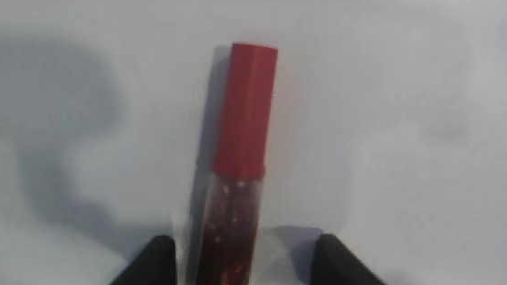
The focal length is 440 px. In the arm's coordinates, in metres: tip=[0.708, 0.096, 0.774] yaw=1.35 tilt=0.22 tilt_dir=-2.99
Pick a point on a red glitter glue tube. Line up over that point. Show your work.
Red glitter glue tube: pixel (231, 213)
Going straight down, the gripper lands at: (243, 266)
Offset right in the image ≈ -0.003 m
Offset up in the image ≈ 0.017 m
Image right, in the arm's axes = (cos(yaw), sin(yaw)) = (cos(1.35), sin(1.35)) = (0.219, 0.976)
Image up, in the arm's axes = (-sin(yaw), cos(yaw)) = (-0.976, 0.219)
Move = offset right × image right + offset up × image up = -0.003 × (0.219, 0.976) + 0.017 × (-0.976, 0.219) = (-0.017, 0.001) m
Target = tip + move = (0.708, 0.096) + (-0.017, 0.001) = (0.691, 0.097) m
Distance to move = √((-0.017)² + 0.001²) = 0.017 m
Lined up before the move (within 0.02 m)? 0.017 < 0.02, so yes
